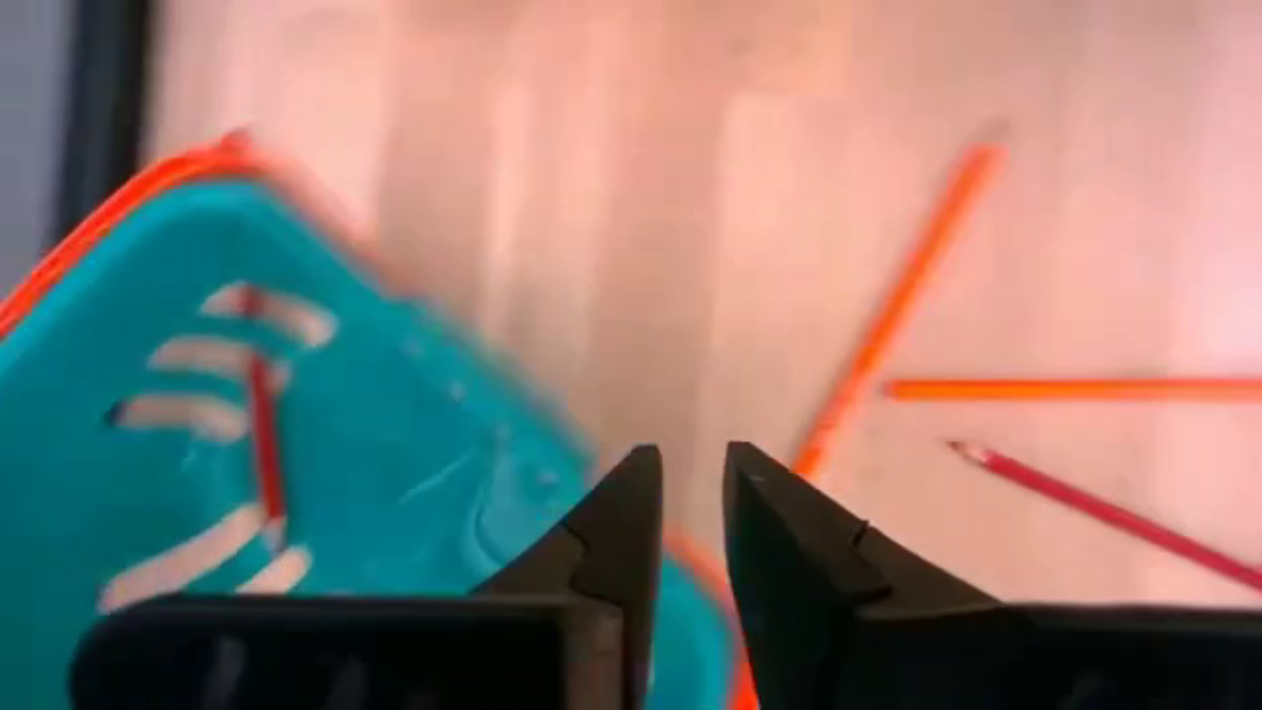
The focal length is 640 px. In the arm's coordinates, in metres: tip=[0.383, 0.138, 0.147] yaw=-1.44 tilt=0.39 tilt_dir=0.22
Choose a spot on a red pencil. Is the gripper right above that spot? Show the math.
Red pencil: pixel (263, 434)
Where the gripper would land: (677, 425)
Offset right in the picture ≈ -0.170 m
Offset up in the picture ≈ -0.003 m
Picture right, in the arm's axes = (cos(yaw), sin(yaw)) = (cos(-1.44), sin(-1.44)) = (0.130, -0.991)
Picture up, in the arm's axes = (-sin(yaw), cos(yaw)) = (0.991, 0.130)
Move = offset right × picture right + offset up × picture up = -0.170 × (0.130, -0.991) + (-0.003) × (0.991, 0.130) = (-0.025, 0.168) m
New position = tip + move = (0.383, 0.138) + (-0.025, 0.168) = (0.358, 0.306) m
Distance to move = √((-0.025)² + 0.168²) = 0.170 m
Lined up (within 0.02 m)? 0.170 ≥ 0.02, so no
